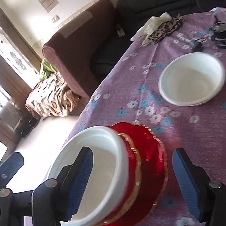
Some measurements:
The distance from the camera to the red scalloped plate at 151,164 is 0.22 m.
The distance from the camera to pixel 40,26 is 2.47 m.
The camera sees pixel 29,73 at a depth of 2.99 m.
